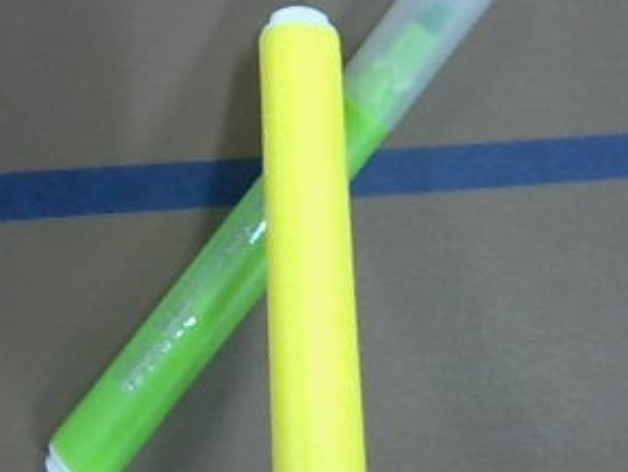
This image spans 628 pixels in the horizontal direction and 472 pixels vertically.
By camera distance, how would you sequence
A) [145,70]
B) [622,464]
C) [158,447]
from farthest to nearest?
[622,464] > [158,447] > [145,70]

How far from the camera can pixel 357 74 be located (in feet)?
0.660

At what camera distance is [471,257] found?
225 mm

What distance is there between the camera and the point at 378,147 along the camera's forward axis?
8.46 inches

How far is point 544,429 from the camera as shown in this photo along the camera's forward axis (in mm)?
239

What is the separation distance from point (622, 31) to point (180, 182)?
0.102 m

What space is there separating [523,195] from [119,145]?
89 millimetres

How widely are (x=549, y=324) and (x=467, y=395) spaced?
0.025 m

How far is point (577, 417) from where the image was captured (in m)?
0.240

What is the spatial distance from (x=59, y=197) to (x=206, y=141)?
32mm

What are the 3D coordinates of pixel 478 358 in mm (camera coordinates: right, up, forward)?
(37, -28, 232)

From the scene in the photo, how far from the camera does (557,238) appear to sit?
228mm

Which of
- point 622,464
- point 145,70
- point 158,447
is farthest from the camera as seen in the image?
point 622,464

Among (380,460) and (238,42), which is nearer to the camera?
(238,42)

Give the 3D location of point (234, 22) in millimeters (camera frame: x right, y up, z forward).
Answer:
(-16, 44, 203)

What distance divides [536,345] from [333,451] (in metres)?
0.092

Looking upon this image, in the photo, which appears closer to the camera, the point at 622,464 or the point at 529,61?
the point at 529,61

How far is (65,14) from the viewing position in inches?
7.71

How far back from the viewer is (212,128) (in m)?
0.207

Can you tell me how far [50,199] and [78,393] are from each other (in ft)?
0.141

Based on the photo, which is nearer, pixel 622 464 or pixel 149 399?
pixel 149 399

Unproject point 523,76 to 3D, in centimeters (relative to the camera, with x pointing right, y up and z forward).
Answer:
(4.5, 3.5, 21.8)

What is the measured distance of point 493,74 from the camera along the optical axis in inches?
8.51
